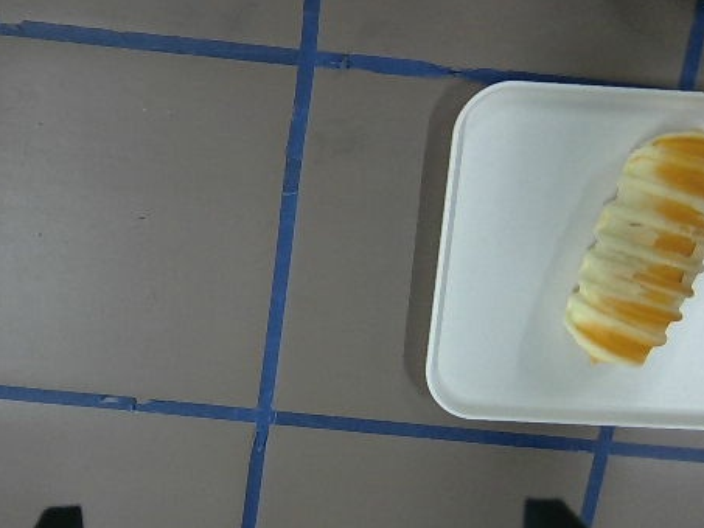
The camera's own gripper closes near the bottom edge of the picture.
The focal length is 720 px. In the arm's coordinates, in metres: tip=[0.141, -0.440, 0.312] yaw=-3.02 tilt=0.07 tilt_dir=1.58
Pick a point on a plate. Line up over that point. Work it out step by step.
Plate: at (541, 149)
Spot straight below the gripper: (269, 270)
Offset right in the image ≈ 0.172 m
Offset up in the image ≈ 0.075 m
Image right, in the arm's axes = (cos(yaw), sin(yaw)) = (cos(-3.02), sin(-3.02)) = (-0.993, -0.121)
Image up, in the arm's axes = (-sin(yaw), cos(yaw)) = (0.121, -0.993)
Move = offset right * image right + offset up * image up = 0.172 * (-0.993, -0.121) + 0.075 * (0.121, -0.993) = (-0.162, -0.095) m
New position = tip + move = (0.141, -0.440) + (-0.162, -0.095) = (-0.021, -0.535) m
Length of the move = sqrt((-0.162)^2 + (-0.095)^2) = 0.188 m
Lined up before moving (within 0.02 m)? 0.188 >= 0.02, so no
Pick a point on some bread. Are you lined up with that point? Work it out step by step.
Bread: at (658, 227)
Spot straight below the gripper: (269, 270)
Offset right in the image ≈ 0.229 m
Offset up in the image ≈ 0.028 m
Image right, in the arm's axes = (cos(yaw), sin(yaw)) = (cos(-3.02), sin(-3.02)) = (-0.993, -0.121)
Image up, in the arm's axes = (-sin(yaw), cos(yaw)) = (0.121, -0.993)
Move = offset right * image right + offset up * image up = 0.229 * (-0.993, -0.121) + 0.028 * (0.121, -0.993) = (-0.224, -0.056) m
New position = tip + move = (0.141, -0.440) + (-0.224, -0.056) = (-0.083, -0.496) m
Length of the move = sqrt((-0.224)^2 + (-0.056)^2) = 0.231 m
Lined up (within 0.02 m)? 0.231 >= 0.02, so no
